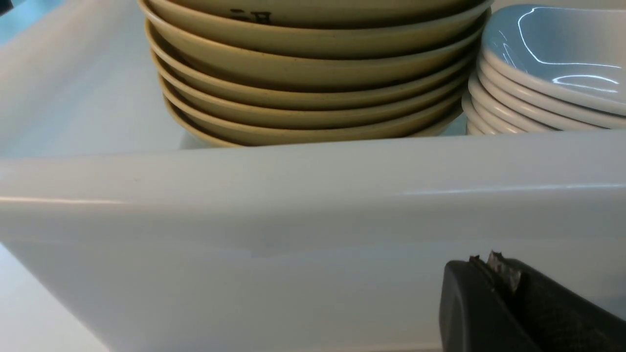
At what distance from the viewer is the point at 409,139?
13.7 cm

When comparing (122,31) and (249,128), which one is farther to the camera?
(122,31)

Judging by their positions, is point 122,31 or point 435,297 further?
point 122,31

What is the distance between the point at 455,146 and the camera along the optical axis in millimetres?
133

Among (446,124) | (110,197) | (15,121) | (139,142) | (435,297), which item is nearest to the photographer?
(110,197)

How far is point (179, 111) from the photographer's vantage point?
0.266 metres

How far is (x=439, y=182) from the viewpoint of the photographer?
0.402ft

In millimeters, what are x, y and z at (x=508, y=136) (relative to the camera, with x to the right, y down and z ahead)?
(59, -14, 135)

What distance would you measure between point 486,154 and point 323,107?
4.32 inches

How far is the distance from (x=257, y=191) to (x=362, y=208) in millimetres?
29

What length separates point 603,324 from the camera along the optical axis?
0.083 meters

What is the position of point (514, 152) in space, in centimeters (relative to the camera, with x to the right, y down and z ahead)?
(5.9, -0.9, 13.0)

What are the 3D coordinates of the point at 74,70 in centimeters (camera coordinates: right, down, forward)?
(-13.9, -6.4, 25.5)

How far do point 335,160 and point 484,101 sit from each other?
0.376 ft

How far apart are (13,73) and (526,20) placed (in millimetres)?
270

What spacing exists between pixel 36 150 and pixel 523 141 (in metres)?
0.215

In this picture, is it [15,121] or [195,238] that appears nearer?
[195,238]

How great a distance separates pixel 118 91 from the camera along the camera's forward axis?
30.0cm

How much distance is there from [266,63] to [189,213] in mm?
110

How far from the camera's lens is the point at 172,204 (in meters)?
0.124

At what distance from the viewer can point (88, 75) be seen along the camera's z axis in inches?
10.58

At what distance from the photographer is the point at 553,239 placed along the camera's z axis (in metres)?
0.133

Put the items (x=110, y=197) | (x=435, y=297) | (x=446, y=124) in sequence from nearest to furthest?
(x=110, y=197) < (x=435, y=297) < (x=446, y=124)
